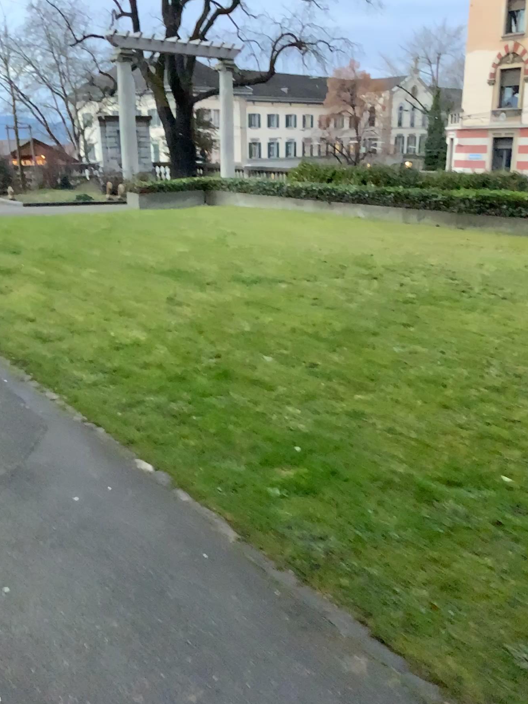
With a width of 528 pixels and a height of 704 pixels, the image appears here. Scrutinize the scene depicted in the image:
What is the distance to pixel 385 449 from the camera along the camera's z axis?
3246 mm

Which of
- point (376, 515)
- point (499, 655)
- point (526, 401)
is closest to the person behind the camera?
point (499, 655)

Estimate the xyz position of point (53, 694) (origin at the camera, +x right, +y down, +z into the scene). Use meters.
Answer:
(-0.60, 0.97, 1.82)

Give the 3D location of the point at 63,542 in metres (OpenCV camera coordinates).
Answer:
(-0.80, 0.76, 2.55)

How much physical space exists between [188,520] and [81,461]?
814 mm

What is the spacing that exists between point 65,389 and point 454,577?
9.14 ft

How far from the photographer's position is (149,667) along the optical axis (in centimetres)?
192

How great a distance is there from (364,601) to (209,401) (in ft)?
6.29

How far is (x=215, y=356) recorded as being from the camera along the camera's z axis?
4685 millimetres

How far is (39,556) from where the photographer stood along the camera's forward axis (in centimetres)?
245

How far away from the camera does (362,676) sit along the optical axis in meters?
1.88

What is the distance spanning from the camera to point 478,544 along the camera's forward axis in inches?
97.3

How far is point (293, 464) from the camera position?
3.14 meters

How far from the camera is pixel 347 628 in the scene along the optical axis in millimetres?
2078

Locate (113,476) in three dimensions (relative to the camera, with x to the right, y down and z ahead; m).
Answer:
(-0.72, 0.60, 3.07)

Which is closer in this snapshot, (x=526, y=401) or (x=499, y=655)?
(x=499, y=655)

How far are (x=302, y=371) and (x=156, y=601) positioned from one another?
2337mm

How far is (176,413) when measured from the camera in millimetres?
3746

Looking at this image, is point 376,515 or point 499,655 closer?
point 499,655

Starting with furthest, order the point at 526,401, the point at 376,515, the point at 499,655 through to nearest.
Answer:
the point at 526,401 > the point at 376,515 > the point at 499,655

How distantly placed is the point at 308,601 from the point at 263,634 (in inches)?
9.0

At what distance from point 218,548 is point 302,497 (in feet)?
1.62
